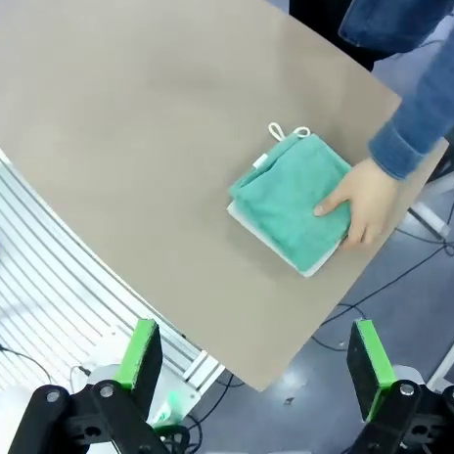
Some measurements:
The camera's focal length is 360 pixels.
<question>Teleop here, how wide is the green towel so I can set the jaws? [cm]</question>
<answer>Somewhere near 17.4 cm.</answer>
